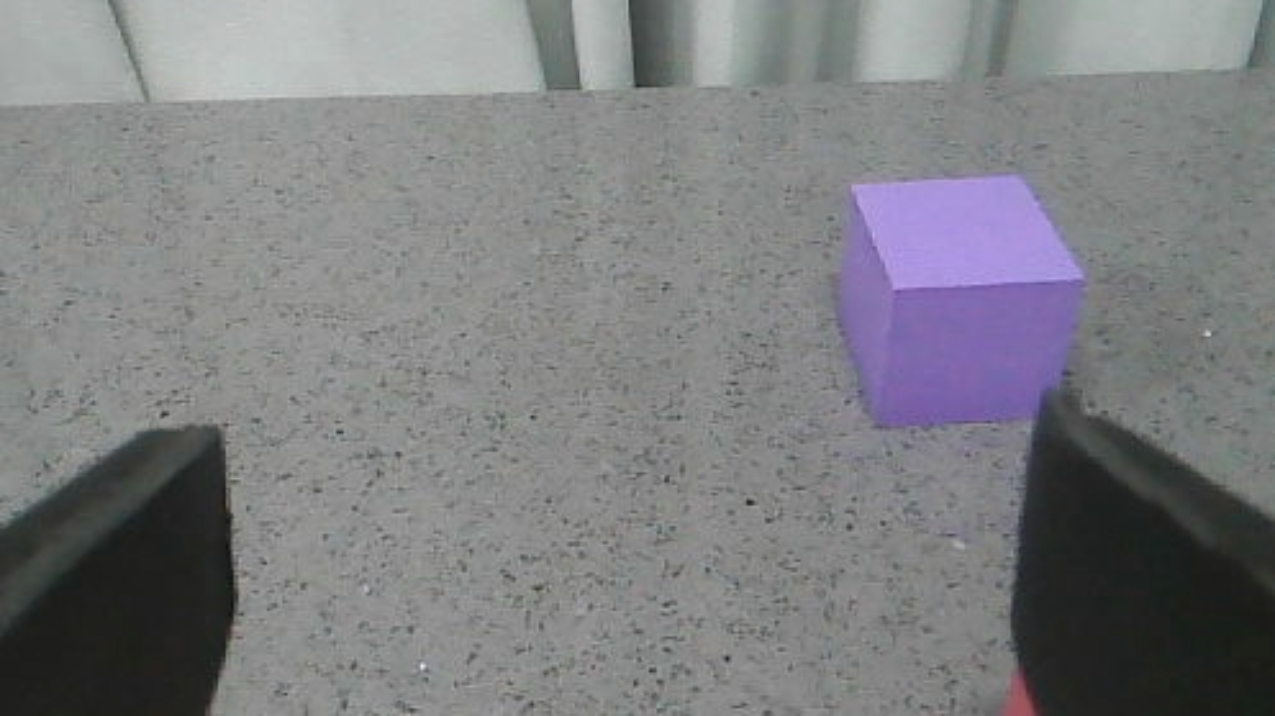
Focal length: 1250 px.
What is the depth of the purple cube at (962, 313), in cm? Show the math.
Actual size ≈ 8.2 cm
Opposite edges: (957, 180), (967, 421)
Size in the image = √((967 − 957)² + (421 − 180)²) = 241 px
Distance from the camera = focal length × actual size / size in the image = 1250 × 8.2 / 241 = 42.5 cm
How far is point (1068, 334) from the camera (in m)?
0.405
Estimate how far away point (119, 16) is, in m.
0.603
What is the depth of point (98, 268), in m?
0.511
